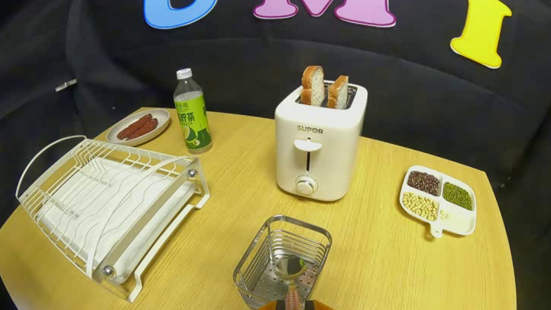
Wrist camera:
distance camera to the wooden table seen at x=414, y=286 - 247 mm.
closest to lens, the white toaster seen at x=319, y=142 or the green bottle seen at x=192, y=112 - The white toaster.
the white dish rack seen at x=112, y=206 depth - 404 mm.
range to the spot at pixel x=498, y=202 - 640 mm.
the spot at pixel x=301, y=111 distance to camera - 343 mm.
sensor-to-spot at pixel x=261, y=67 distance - 676 mm.
